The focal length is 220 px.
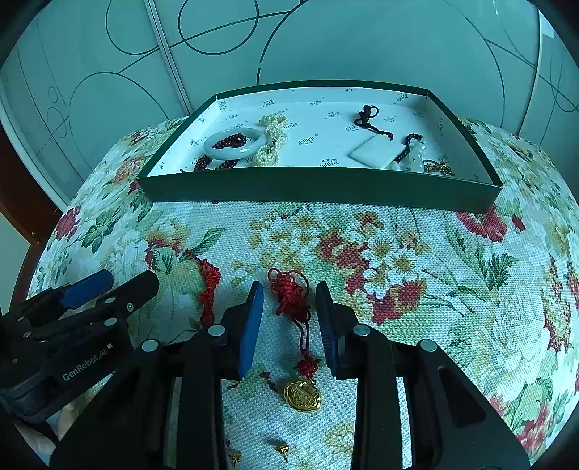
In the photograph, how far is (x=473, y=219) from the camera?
5.52 inches

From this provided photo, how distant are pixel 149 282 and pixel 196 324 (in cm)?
4.2

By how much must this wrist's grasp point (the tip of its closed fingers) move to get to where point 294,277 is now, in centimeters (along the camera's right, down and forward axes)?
(0.2, -0.9, 0.9)

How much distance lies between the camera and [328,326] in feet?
0.28

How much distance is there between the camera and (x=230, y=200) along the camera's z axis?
0.611ft

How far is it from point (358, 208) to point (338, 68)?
27.6 cm

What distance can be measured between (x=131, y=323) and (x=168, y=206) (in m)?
0.12

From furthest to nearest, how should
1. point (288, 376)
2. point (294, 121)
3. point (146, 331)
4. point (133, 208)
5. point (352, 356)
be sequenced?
point (294, 121)
point (133, 208)
point (146, 331)
point (288, 376)
point (352, 356)

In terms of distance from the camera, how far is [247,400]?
9.7cm

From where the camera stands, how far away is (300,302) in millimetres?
120

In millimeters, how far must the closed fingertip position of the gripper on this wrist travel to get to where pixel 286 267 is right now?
21

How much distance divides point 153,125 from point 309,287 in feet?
1.50

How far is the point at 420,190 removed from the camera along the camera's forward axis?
0.14m

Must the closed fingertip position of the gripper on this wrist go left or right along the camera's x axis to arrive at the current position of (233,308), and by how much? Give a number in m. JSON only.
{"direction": "left", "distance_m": 0.027}

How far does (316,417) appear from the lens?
0.09 metres

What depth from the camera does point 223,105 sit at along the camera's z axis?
305mm

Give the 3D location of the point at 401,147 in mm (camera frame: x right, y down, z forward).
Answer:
(113, -87, 195)

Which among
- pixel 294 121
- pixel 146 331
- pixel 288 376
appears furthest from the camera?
pixel 294 121

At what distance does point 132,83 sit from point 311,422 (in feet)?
2.01

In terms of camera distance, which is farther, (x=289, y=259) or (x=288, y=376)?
(x=289, y=259)

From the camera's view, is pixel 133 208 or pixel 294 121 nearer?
pixel 133 208

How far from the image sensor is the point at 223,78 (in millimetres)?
324

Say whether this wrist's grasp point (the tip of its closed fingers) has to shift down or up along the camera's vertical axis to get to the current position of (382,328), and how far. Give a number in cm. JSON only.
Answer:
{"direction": "down", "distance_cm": 1.8}

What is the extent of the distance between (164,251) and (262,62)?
1.098ft

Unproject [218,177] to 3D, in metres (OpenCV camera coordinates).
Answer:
(-0.055, -0.043, 0.162)

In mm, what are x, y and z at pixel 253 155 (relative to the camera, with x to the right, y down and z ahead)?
(-36, -77, 211)

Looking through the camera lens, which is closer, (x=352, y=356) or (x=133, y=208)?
(x=352, y=356)
